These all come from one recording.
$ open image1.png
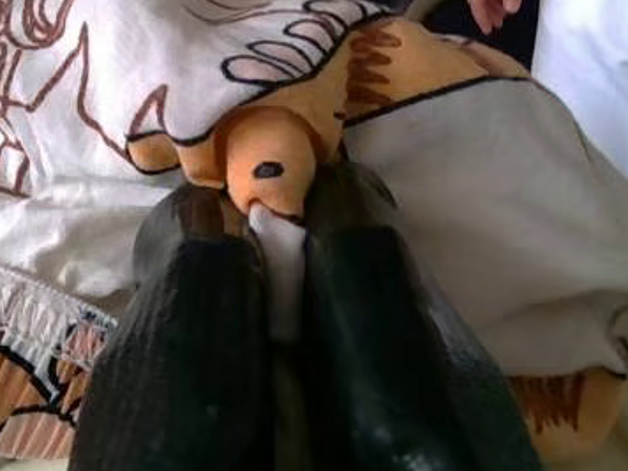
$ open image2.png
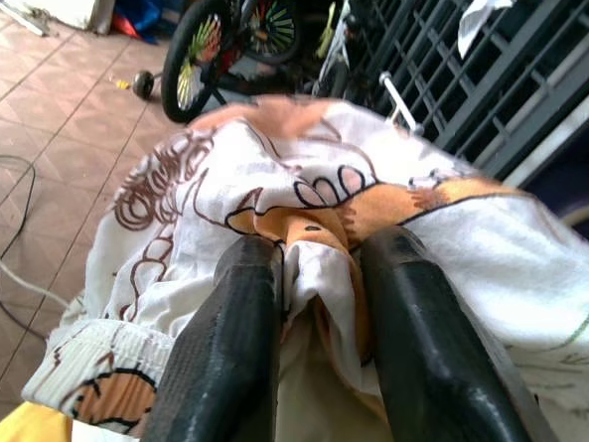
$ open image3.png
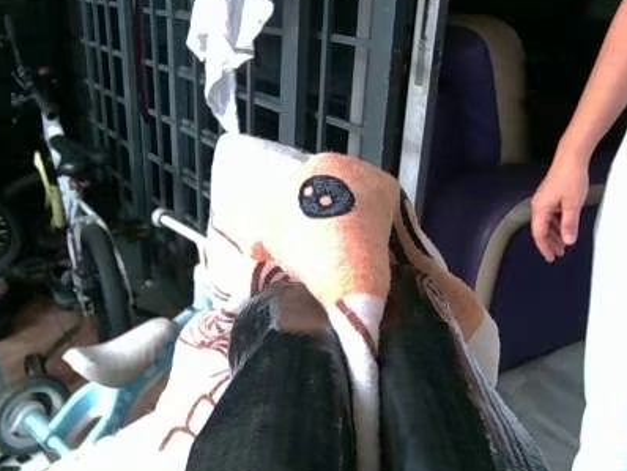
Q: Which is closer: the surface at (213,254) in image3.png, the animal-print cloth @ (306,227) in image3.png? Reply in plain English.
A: The animal-print cloth @ (306,227) in image3.png.
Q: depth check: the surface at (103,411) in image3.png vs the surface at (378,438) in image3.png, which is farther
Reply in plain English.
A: The surface at (103,411) in image3.png sits farther back.
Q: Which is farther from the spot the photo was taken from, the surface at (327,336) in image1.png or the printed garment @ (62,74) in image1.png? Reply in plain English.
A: The printed garment @ (62,74) in image1.png is further.
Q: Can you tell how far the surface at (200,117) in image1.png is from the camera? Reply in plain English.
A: Approximately 3.4 inches.
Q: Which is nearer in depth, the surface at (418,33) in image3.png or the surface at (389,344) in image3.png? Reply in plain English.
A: That's the surface at (389,344) in image3.png.
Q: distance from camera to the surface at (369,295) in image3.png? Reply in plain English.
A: That's 2.9 inches.
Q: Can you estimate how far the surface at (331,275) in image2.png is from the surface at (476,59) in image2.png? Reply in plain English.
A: I get 49.8 inches.
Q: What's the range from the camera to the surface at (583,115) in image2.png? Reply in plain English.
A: Roughly 36.2 inches from the viewpoint.
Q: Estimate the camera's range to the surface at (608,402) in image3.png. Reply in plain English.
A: About 35.0 inches.
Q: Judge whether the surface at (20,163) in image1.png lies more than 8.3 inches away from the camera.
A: no
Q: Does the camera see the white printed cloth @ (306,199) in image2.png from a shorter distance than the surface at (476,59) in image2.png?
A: yes
